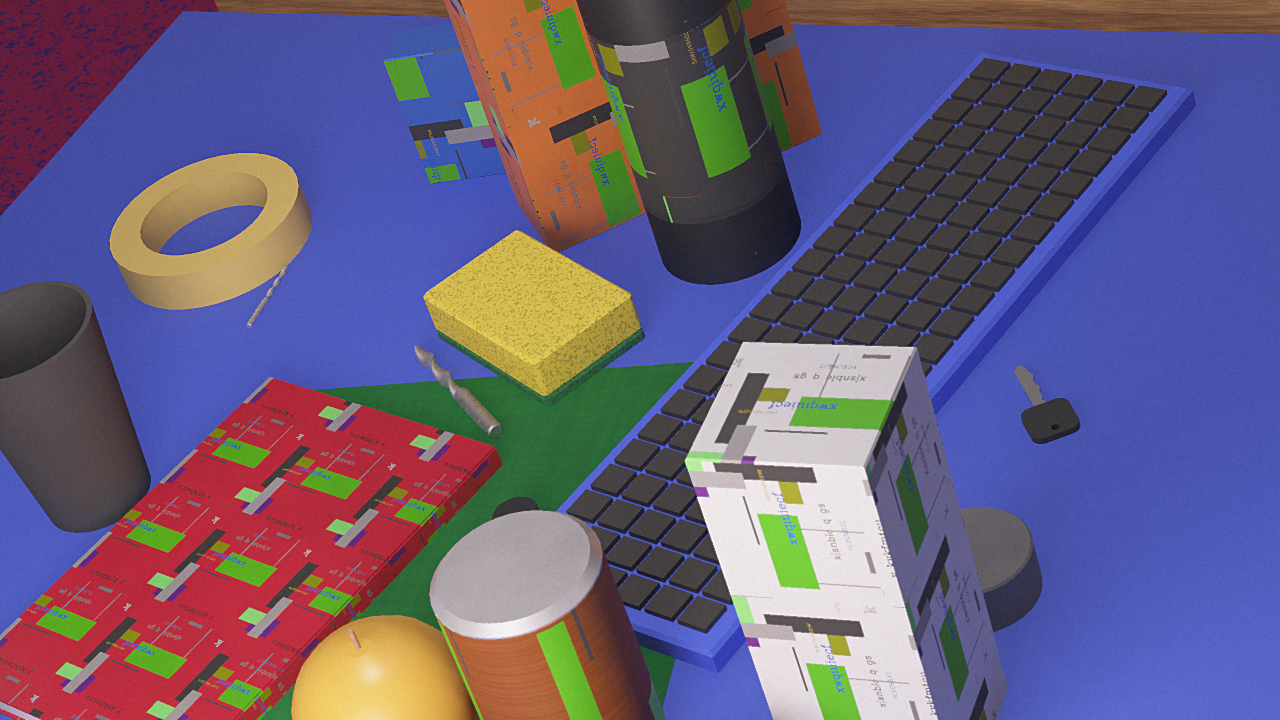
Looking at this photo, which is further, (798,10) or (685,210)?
(798,10)

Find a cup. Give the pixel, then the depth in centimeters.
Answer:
[66,409], 139.3 centimeters

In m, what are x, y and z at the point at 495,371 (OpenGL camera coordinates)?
(-0.074, -0.006, -1.454)

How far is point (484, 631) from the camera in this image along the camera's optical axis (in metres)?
1.145

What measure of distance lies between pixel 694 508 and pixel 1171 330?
0.243 metres

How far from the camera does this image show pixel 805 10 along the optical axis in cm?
169.0

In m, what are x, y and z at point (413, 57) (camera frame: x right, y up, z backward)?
(-0.124, 0.165, -1.556)

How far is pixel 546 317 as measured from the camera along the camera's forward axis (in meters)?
1.432

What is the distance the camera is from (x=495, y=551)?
1.178 m

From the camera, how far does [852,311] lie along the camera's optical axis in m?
1.393

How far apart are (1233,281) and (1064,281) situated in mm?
83

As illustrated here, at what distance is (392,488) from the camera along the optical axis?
138.9 centimetres

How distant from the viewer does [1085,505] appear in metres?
1.268

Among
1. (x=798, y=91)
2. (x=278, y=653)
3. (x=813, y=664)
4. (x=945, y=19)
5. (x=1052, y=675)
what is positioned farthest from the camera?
(x=945, y=19)

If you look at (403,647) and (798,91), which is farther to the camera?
(798,91)

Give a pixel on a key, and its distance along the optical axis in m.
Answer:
(1045, 414), 1.316 m

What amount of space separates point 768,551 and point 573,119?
0.457m

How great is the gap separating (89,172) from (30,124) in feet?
6.392

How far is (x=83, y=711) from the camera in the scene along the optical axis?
4.336 ft
